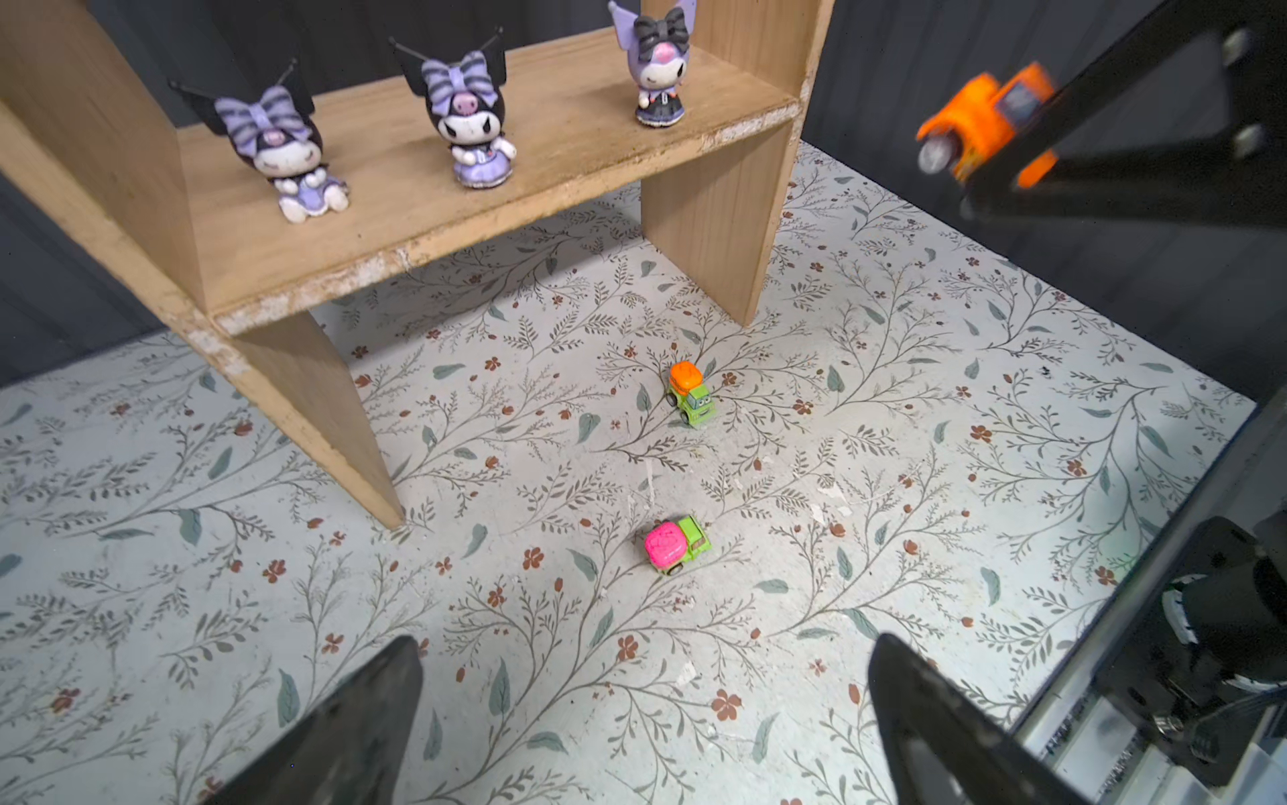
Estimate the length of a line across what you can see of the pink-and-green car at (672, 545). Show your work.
Actual size ≈ 4.4 cm
Edge pixels: (651, 560), (700, 526)
Size in pixels = √((700 - 651)² + (560 - 526)²) = 60 px
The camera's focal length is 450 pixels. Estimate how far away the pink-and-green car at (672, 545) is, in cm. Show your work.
Distance = focal length · actual size / size in pixels = 450 · 4.4 / 60 = 33.0 cm
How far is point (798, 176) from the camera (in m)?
0.672
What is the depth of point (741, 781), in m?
0.279
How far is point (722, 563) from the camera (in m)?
0.353
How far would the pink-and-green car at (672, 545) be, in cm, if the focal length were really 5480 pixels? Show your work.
Distance = focal length · actual size / size in pixels = 5480 · 4.4 / 60 = 401.9 cm
